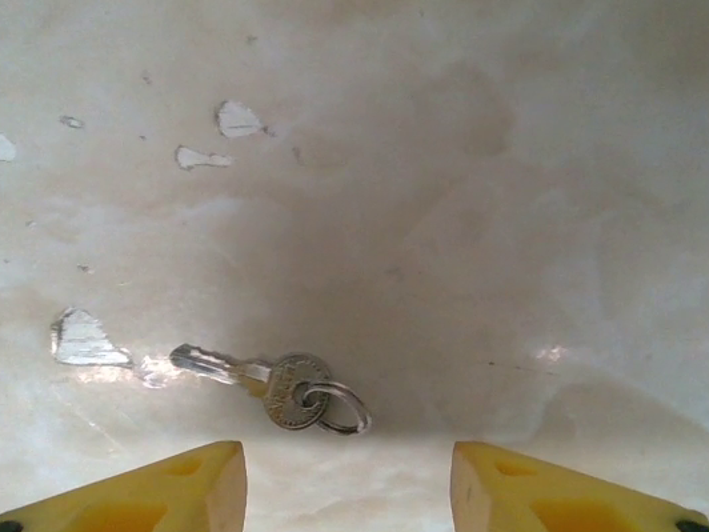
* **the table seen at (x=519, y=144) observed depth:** 9.6 cm
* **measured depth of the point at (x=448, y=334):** 10.6 cm
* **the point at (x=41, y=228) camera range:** 10.3 cm
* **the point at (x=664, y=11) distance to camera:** 9.0 cm
